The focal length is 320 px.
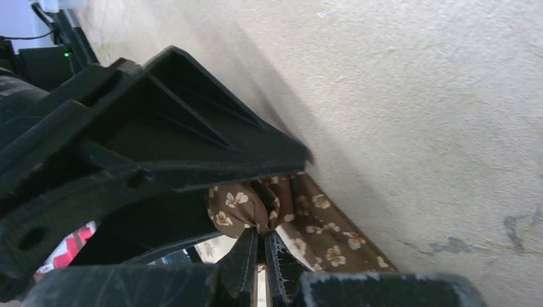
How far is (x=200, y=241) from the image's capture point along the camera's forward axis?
0.166m

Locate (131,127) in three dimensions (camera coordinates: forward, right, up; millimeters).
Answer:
(130, -57, 11)

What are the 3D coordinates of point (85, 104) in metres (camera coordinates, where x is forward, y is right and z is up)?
(0.123, -0.072, 0.019)

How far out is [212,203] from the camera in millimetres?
158

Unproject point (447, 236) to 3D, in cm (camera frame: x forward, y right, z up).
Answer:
(11.8, 6.4, -3.0)

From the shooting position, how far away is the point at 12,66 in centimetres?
38.0

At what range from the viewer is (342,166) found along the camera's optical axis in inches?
5.77

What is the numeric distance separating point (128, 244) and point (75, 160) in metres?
0.058

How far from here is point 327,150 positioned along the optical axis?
5.96 inches

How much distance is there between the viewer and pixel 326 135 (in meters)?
0.149

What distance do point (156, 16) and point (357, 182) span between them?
0.666 ft

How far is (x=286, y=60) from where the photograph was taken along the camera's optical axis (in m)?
0.155

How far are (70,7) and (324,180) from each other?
38.6 cm

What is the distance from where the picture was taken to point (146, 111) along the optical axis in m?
0.136

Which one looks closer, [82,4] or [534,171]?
[534,171]

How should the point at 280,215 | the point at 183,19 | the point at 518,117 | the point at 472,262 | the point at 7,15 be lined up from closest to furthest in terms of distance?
the point at 518,117 → the point at 472,262 → the point at 280,215 → the point at 183,19 → the point at 7,15

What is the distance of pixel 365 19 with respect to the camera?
0.119m

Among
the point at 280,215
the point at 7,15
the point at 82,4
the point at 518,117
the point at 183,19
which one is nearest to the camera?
the point at 518,117

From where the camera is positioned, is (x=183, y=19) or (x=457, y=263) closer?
(x=457, y=263)

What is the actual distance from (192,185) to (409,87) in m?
0.089

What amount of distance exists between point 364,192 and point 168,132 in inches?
3.45

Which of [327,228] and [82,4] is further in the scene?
[82,4]

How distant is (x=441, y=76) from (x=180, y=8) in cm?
17.8
